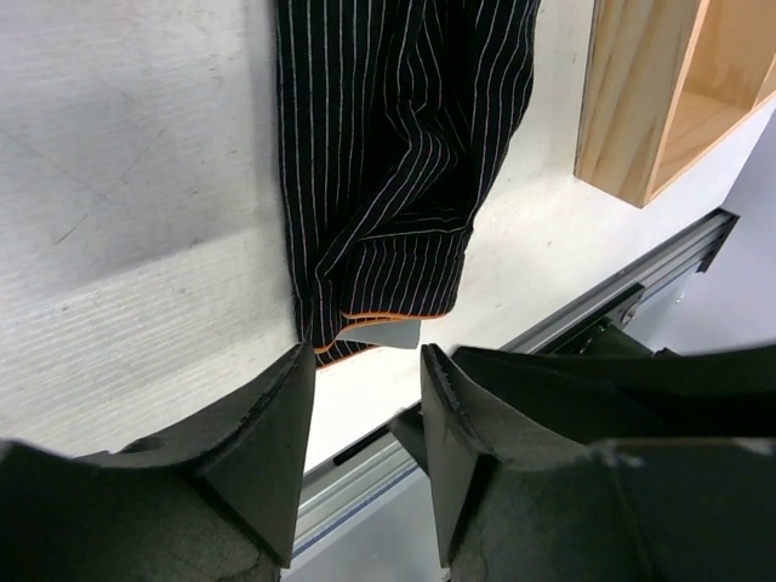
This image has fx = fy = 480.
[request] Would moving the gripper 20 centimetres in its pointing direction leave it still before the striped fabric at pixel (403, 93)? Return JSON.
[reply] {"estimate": false}
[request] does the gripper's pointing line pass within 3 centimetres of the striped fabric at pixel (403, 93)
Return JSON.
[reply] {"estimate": false}
